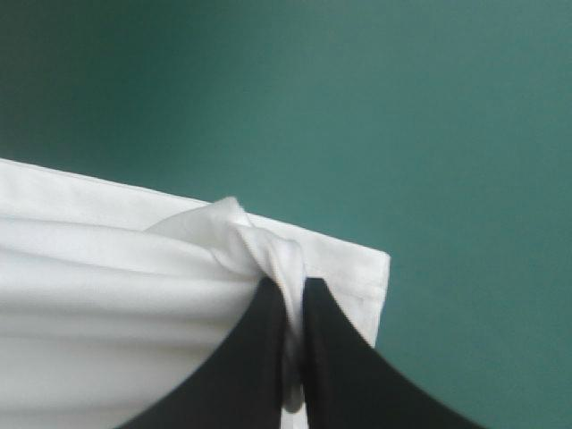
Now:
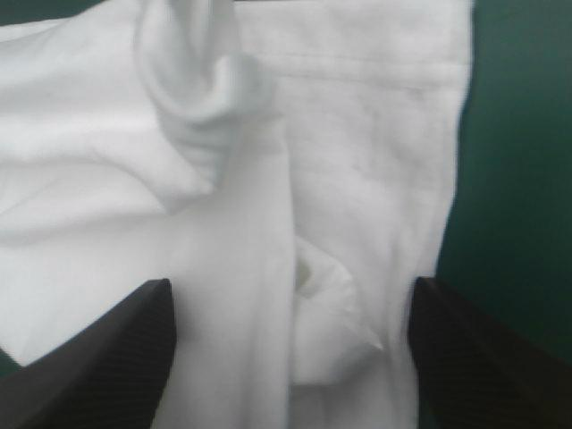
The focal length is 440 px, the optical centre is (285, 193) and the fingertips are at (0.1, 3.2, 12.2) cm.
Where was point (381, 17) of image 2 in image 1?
[349, 254]
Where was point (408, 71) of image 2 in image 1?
[359, 287]
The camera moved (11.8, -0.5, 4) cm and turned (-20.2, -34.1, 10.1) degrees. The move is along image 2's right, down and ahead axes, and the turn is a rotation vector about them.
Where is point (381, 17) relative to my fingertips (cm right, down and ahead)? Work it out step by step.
Same point in image 1: (349, 254)
Lens distortion: small
Without the rotation = (349, 254) rotated by (20.2, 34.1, -10.1) degrees = (692, 39)
Disparity in x = 692 - 381 = 311 px
Pixels from centre = 692 - 285 = 407 px
Depth = (focal length * move right - pixels from centre * move ahead) / disparity = (440 * 11.8 - 407 * 4) / 311 = (5192 - 1628) / 311 = 3564 / 311 = 11.5 cm
Right of the camera = (x - centre x) * depth / focal length = (381 - 285) * 11.5 / 440 = 2.5 cm
Down from the camera = (y - centre y) * depth / focal length = (17 - 193) * 11.5 / 440 = -4.6 cm
From the fingertips = (right, down, depth) - fingertips = (2.5, -4.6, 11.5) - (0.1, 3.2, 12.2) = (2.4, -7.8, -0.7) cm
Between the fingers? no
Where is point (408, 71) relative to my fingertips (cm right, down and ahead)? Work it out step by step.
Same point in image 1: (359, 287)
Lens distortion: small
Without the rotation = (359, 287) rotated by (20.2, 34.1, -10.1) degrees = (711, 81)
Disparity in x = 711 - 408 = 303 px
Pixels from centre = 711 - 285 = 426 px
Depth = (focal length * move right - pixels from centre * move ahead) / disparity = (440 * 11.8 - 426 * 4) / 303 = (5192 - 1704) / 303 = 3488 / 303 = 11.5 cm
Right of the camera = (x - centre x) * depth / focal length = (408 - 285) * 11.5 / 440 = 3.2 cm
Down from the camera = (y - centre y) * depth / focal length = (71 - 193) * 11.5 / 440 = -3.2 cm
From the fingertips = (right, down, depth) - fingertips = (3.2, -3.2, 11.5) - (0.1, 3.2, 12.2) = (3.1, -6.4, -0.7) cm
Between the fingers? no
